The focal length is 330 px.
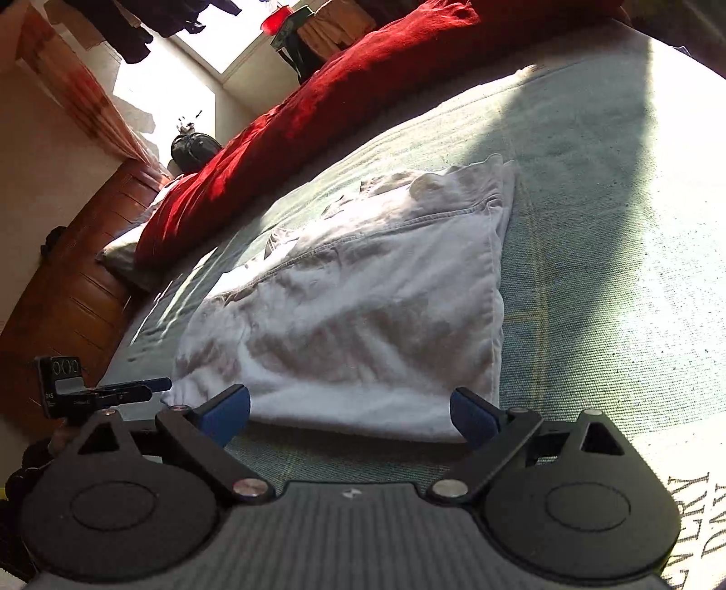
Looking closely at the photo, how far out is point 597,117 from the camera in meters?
0.210

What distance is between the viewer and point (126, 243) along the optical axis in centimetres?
130.2

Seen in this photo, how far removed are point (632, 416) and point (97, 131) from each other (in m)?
2.221

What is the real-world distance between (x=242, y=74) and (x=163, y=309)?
2240mm

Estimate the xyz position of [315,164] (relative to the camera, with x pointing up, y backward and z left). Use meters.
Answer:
(0.293, -0.629, 0.070)

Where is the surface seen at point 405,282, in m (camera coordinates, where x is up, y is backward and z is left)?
(0.021, -0.236, -0.039)

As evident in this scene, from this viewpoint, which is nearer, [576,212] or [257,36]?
[576,212]

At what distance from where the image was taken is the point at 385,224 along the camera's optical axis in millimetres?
302

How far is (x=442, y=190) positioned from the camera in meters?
0.272

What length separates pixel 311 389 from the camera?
0.248 meters

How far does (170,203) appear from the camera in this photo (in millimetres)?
1157

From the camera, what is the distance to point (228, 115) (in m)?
2.218

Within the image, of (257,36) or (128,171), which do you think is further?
(257,36)

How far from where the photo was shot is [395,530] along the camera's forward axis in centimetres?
4.6

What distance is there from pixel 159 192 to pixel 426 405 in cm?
192.4

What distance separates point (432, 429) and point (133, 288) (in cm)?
164.5

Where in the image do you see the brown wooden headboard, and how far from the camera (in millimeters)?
(81, 281), 1204 millimeters

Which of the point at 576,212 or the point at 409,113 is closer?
the point at 576,212
